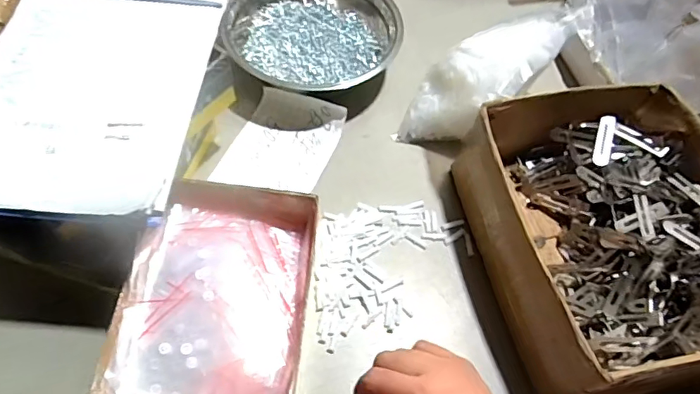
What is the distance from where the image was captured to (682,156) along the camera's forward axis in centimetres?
60.3

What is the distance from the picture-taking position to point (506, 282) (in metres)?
0.554

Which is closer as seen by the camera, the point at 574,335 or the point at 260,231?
the point at 574,335

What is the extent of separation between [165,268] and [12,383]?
0.624ft

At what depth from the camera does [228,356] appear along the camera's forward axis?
47.4 cm

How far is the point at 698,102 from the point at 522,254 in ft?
1.217

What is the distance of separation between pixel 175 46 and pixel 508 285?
0.442 metres

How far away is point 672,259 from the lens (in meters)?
0.551

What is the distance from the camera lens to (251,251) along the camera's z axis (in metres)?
0.527

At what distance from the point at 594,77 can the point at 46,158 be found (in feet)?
2.275

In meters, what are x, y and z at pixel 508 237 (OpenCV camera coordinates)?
(0.168, 0.044, 0.538)

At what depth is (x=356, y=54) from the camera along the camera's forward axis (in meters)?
0.743

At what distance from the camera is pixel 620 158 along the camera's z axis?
621 mm

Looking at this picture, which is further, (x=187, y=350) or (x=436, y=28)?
(x=436, y=28)

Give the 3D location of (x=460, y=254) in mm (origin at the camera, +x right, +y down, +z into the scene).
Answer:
(133, 70, 607)

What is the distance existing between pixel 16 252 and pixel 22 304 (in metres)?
0.058

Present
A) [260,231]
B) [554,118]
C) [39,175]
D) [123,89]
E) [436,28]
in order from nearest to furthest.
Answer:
[39,175]
[123,89]
[260,231]
[554,118]
[436,28]

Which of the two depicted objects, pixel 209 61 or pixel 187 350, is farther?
pixel 209 61

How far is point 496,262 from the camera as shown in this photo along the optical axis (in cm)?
57.3

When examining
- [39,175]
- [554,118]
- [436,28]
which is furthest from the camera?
[436,28]

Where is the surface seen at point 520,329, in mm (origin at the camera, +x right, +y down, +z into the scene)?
(180, 141, 537)

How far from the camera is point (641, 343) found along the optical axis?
52.1 cm

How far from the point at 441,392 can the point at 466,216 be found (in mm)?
292
